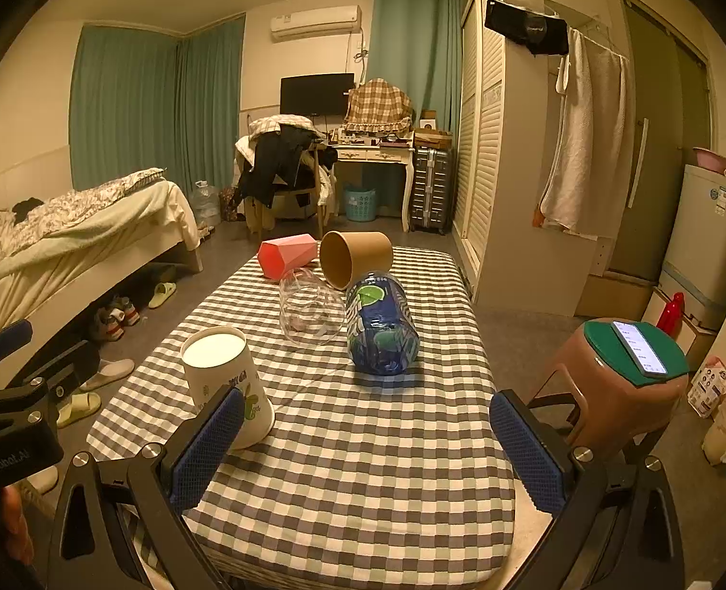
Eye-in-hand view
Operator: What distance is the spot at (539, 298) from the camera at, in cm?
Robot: Somewhere near 131.7 cm.
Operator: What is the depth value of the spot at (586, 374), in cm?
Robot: About 39.0 cm.
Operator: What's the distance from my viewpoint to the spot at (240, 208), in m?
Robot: I'd say 2.594 m.
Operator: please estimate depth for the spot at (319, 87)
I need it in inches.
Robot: Maybe 89.7 in.
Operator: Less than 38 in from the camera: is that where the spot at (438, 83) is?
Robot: no
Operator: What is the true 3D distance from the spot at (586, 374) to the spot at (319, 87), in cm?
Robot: approx 294.4 cm
